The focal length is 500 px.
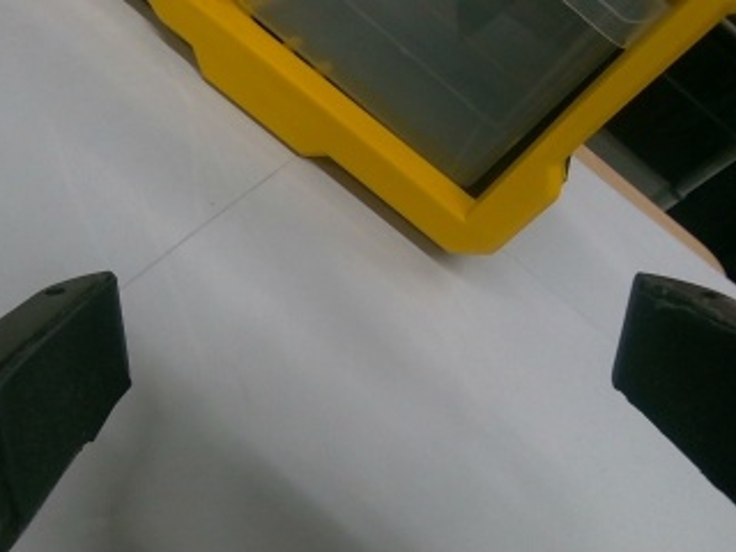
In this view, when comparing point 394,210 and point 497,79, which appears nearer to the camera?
point 497,79

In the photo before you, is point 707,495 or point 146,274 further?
point 707,495

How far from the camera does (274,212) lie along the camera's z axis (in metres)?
0.167

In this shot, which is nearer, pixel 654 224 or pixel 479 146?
pixel 479 146

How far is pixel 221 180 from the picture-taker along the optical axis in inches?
6.42

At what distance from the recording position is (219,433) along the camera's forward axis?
118 mm

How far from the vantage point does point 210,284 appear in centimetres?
13.9

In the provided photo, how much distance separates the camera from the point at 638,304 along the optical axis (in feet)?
0.291

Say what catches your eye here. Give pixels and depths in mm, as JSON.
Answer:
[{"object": "organizer", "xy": [484, 196], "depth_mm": 175}]

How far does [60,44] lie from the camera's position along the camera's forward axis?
0.521ft

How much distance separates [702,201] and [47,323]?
1552 millimetres

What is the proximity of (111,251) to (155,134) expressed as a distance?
5.1 cm

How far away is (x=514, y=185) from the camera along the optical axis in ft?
0.540

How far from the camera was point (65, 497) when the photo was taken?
94 mm

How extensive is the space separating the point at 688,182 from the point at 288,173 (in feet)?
4.702

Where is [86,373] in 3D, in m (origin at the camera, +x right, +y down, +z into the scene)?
(-0.043, 0.015, 0.073)

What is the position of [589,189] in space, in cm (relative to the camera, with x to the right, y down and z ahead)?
(13.7, -5.4, 32.2)

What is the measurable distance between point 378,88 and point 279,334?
0.094 meters
